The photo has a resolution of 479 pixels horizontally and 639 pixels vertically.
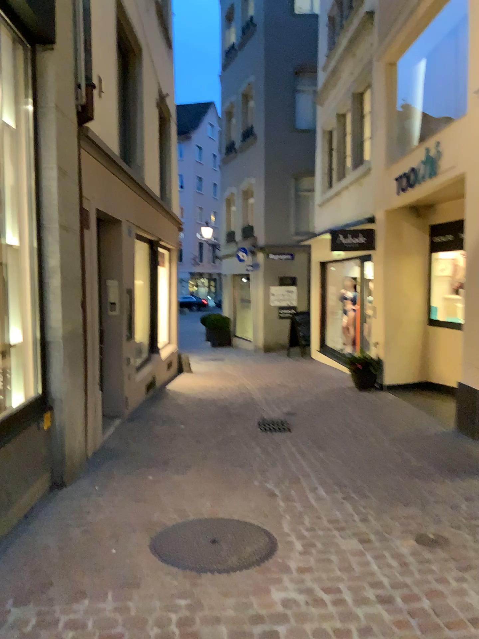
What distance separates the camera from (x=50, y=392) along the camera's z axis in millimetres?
3830

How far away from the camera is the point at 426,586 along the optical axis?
8.35 ft

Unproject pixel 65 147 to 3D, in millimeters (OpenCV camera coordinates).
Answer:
(-1262, -1200, 3852)

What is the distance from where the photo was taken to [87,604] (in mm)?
2408

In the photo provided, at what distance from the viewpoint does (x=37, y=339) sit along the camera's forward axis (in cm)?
389

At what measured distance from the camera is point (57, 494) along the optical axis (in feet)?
12.6

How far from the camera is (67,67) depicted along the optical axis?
12.4 feet

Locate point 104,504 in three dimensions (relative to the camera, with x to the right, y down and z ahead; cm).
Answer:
(-93, 134, 370)

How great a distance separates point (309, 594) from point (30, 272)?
9.18ft

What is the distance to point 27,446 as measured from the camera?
3.42 meters

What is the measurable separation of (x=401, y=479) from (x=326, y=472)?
0.60m

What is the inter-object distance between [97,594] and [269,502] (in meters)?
1.56

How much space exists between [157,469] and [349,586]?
2333 mm

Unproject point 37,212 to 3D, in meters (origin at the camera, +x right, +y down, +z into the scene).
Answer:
(-1.47, -0.73, 3.87)

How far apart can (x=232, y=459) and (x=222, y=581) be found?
220 centimetres

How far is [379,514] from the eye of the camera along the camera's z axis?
3.54 m

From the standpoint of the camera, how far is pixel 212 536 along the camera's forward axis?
3.09 meters
